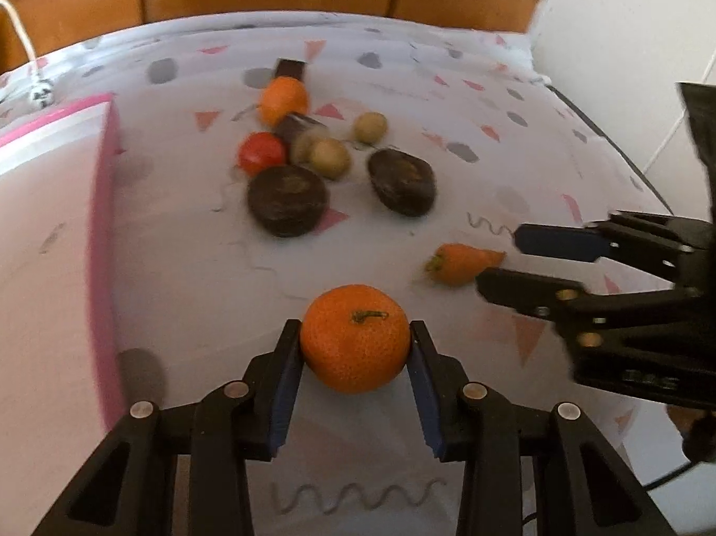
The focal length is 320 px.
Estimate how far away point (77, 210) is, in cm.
13.8
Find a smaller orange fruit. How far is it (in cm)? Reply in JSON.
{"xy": [283, 101], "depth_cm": 20.8}
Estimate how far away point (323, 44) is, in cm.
30.3
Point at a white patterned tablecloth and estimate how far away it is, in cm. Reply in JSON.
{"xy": [462, 140], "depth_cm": 27.2}
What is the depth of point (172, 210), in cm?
16.0
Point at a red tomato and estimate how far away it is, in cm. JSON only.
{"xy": [262, 151], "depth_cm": 17.9}
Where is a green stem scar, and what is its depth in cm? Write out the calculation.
Position in the image: (360, 315)
Endpoints: (351, 317), (387, 317)
Size in pixels = 387 - 351 = 36 px
Actual size ≈ 1.2 cm
Distance from the camera = focal length × actual size / size in pixels = 320 × 1.2 / 36 = 10.7 cm
